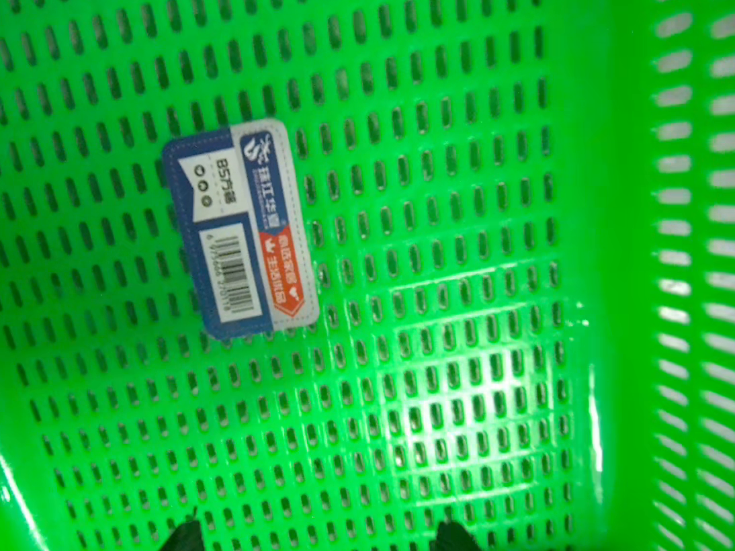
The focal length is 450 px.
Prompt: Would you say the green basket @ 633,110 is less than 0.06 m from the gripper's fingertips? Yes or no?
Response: No.

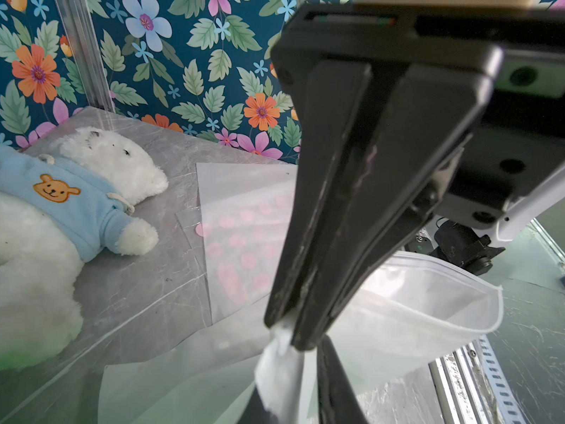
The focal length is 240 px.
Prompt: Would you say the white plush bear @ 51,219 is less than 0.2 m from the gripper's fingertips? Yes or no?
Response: No.

